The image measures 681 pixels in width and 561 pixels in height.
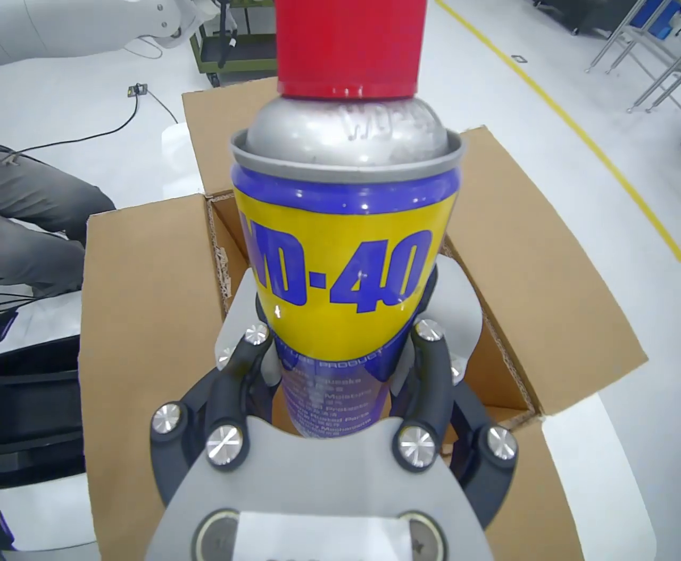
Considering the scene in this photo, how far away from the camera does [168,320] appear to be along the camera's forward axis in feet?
0.705

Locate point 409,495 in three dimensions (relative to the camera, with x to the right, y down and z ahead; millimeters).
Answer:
(16, 46, 49)

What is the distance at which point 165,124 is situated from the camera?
1.365m

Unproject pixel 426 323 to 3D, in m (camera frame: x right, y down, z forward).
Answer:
(0.033, 0.018, 0.088)

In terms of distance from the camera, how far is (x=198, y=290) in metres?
0.228

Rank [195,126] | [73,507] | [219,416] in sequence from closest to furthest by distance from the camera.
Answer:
[219,416], [195,126], [73,507]

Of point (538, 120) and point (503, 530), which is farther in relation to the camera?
point (538, 120)

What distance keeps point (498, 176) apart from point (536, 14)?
13.360 ft

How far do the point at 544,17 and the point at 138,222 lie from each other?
172.55 inches

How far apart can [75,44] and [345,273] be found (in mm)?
470

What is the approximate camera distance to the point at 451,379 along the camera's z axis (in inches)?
2.89

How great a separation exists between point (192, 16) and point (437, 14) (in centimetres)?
293.4

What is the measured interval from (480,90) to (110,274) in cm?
229.6

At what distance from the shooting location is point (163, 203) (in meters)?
0.261

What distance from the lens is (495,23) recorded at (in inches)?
84.24

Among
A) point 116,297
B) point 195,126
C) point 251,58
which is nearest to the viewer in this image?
point 116,297

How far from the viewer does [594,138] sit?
1.582 m

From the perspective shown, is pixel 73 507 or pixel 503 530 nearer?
pixel 503 530

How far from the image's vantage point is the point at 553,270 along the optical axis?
23.3 cm

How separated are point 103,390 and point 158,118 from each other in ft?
5.690

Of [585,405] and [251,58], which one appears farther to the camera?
[251,58]

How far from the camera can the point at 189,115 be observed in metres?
0.274

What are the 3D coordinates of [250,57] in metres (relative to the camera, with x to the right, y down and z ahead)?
(-0.488, -1.296, 1.454)
